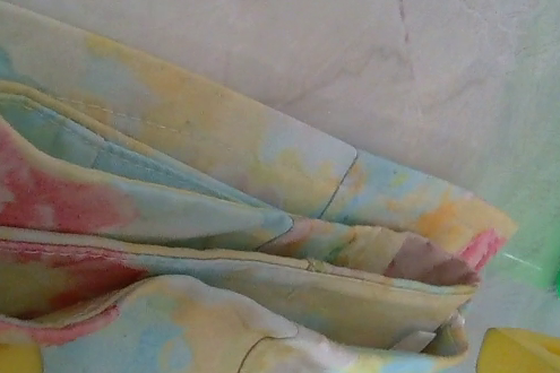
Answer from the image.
In the gripper's forward direction, the gap from the tips to the layered cloth @ 237,252 measures 2.1 cm.
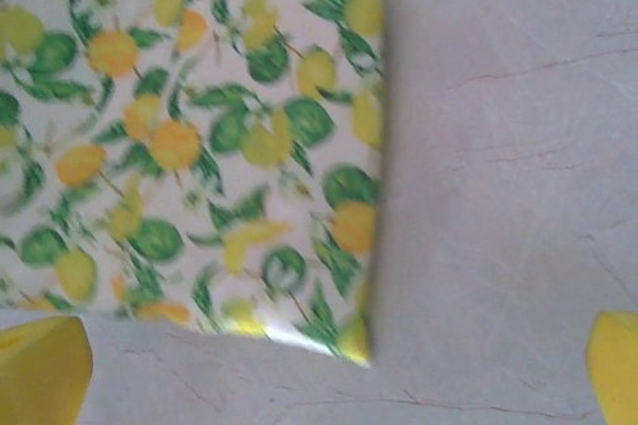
In the gripper's forward direction, the gap from the tips to the lemon skirt @ 157,112 measures 13.5 cm.
